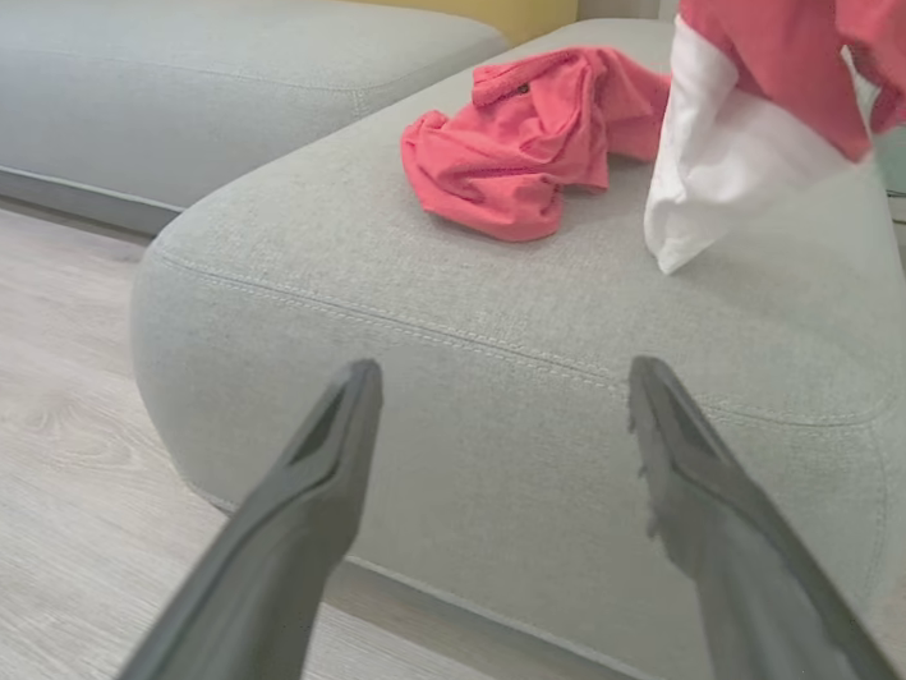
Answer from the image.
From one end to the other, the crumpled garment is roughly 18cm.
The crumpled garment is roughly 11cm across.
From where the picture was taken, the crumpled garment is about 42cm away.
